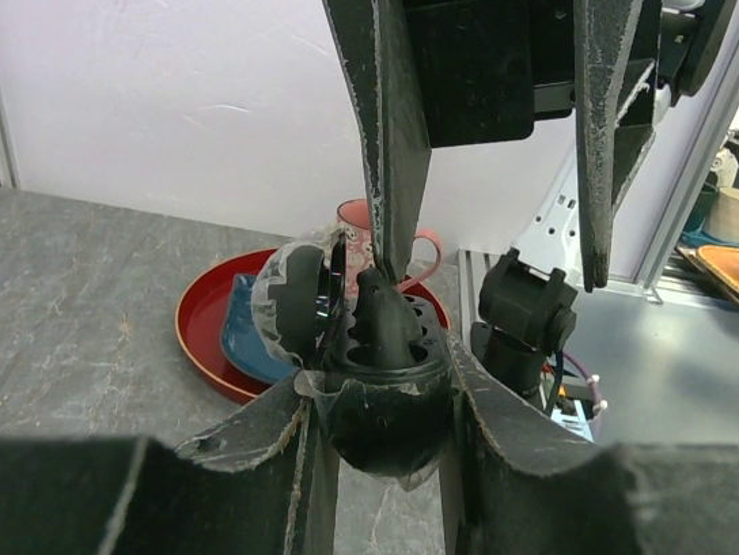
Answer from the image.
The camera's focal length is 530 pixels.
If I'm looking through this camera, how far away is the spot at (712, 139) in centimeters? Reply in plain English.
Measured from the camera, the spot at (712, 139) is 69.8 cm away.
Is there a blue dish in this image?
yes
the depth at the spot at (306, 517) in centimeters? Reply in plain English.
The distance between the lens and the spot at (306, 517) is 7.5 cm.
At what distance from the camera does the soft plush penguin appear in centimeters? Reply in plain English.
No soft plush penguin in view, so I can't say.
